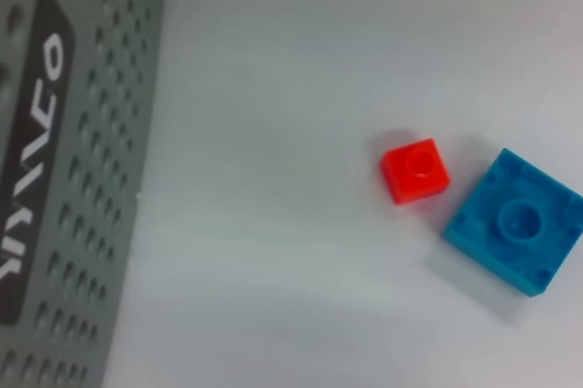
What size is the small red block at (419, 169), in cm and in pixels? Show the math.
True size ≈ 1.7 cm
Edge pixels: (386, 181), (442, 162)
Apparent size = √((442 - 386)² + (181 - 162)²) = 59 px
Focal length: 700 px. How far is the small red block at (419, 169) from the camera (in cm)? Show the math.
Distance from the camera = focal length × true size / apparent size = 700 × 1.7 / 59 = 20.2 cm
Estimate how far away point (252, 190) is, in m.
0.224
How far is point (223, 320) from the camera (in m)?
0.214
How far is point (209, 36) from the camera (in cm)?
24.0
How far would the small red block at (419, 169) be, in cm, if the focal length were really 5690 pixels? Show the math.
Distance from the camera = focal length × true size / apparent size = 5690 × 1.7 / 59 = 163.9 cm
